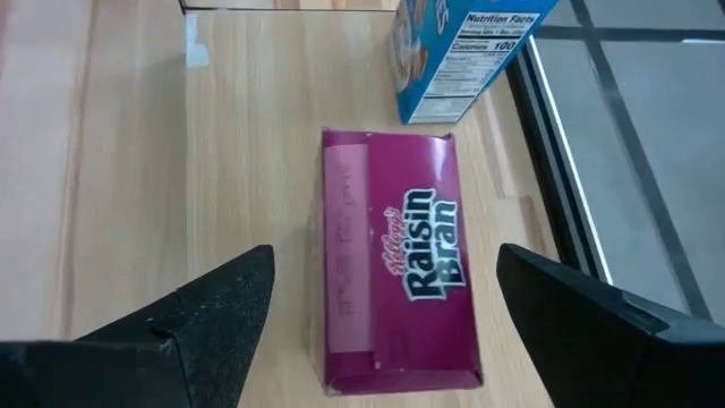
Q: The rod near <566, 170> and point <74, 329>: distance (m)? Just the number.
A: 0.368
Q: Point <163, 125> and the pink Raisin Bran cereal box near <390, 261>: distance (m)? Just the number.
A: 0.247
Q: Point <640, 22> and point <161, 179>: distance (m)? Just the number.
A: 2.120
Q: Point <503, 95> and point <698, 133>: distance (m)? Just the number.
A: 1.712
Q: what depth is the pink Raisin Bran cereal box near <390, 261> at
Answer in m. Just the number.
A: 0.096
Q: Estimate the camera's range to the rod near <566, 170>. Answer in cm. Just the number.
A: 30.1
